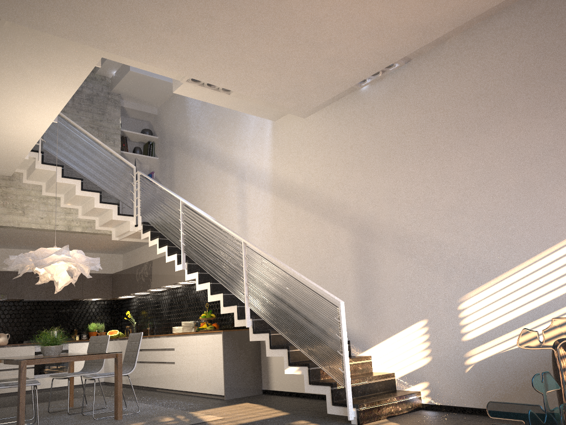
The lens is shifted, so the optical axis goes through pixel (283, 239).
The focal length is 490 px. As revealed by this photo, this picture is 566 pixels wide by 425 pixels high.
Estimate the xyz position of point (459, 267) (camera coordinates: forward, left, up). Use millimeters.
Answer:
(4558, -1645, -256)

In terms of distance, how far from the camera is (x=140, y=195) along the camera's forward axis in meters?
8.05

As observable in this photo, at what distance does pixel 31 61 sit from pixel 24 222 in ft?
12.8

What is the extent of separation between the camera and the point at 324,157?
20.0 ft

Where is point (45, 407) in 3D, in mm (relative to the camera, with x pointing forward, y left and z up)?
(6640, 3228, -2278)

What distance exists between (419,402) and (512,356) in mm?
1048

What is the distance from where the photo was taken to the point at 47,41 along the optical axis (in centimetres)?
445

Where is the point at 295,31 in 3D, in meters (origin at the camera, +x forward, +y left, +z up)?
(4.32, -0.11, 1.84)

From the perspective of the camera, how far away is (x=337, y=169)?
588 cm

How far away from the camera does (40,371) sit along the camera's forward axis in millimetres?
8981

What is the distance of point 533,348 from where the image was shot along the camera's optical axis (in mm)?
1437

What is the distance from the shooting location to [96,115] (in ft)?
29.6

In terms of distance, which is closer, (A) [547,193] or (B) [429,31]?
(A) [547,193]

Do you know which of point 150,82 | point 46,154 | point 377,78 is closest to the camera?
point 377,78

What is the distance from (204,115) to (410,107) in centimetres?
441

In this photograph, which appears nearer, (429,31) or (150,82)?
(429,31)

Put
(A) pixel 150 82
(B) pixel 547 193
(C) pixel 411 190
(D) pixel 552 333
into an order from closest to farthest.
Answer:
(D) pixel 552 333 < (B) pixel 547 193 < (C) pixel 411 190 < (A) pixel 150 82

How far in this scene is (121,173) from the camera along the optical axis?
8.19m

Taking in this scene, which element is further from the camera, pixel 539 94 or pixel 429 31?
pixel 429 31

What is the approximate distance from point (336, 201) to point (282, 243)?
111 centimetres

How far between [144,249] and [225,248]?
467 cm

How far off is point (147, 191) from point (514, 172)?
18.2 ft

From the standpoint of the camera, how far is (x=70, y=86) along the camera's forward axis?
5252 millimetres
